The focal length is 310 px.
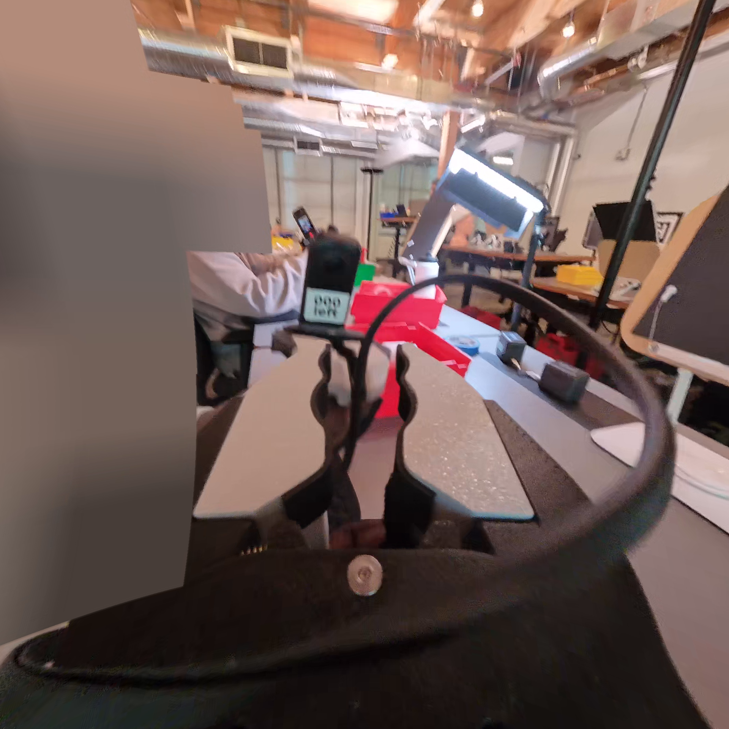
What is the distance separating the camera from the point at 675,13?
2.401 metres

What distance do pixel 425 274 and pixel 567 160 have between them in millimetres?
5744

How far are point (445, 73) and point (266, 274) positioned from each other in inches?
211.06

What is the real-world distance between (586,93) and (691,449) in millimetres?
5583

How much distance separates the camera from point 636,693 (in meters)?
0.040

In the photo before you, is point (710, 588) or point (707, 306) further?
point (707, 306)

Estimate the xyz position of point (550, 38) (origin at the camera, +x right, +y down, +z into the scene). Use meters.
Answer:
(2.450, -4.288, 4.023)

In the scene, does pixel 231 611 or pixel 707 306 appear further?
pixel 707 306

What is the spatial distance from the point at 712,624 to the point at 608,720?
15.80 inches

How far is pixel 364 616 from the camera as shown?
45 mm

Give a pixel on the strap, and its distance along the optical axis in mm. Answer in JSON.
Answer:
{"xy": [357, 394], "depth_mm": 159}

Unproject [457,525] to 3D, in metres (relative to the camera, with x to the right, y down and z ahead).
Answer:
(0.019, 0.033, 0.063)

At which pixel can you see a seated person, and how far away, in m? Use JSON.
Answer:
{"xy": [244, 284], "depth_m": 0.943}

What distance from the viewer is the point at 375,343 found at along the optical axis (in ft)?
0.828

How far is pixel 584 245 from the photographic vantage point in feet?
9.171

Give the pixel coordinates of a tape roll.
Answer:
(465,341)

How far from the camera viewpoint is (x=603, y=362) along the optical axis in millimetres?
89

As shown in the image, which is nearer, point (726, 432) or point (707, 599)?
point (707, 599)

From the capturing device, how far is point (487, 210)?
808 millimetres

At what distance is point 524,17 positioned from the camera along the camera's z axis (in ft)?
11.067
